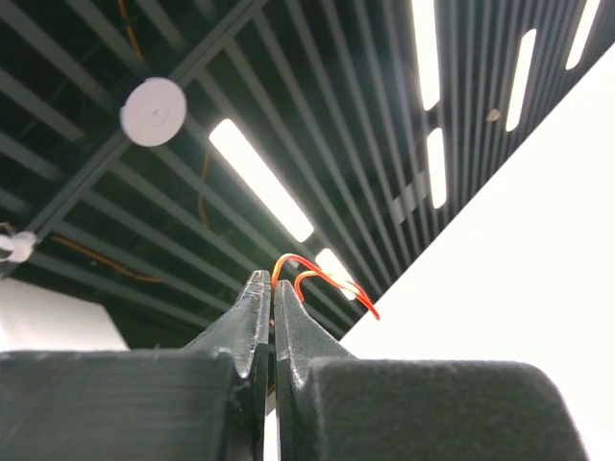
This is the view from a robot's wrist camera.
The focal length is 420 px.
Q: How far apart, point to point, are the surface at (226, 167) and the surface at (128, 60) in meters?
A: 0.67 m
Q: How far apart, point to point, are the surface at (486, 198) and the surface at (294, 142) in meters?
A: 1.39 m
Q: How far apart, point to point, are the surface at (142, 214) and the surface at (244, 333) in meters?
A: 1.78 m
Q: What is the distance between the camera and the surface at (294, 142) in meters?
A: 2.04 m
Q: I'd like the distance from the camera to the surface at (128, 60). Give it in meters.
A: 1.25 m
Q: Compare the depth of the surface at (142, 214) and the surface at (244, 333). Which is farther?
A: the surface at (142, 214)
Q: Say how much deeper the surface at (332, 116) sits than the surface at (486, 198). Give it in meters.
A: 1.40 m
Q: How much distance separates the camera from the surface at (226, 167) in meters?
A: 1.85 m
